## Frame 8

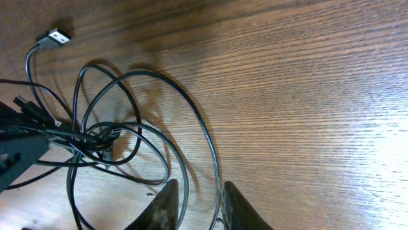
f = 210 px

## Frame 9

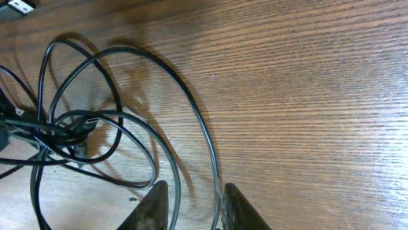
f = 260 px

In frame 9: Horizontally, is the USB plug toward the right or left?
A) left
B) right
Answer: A)
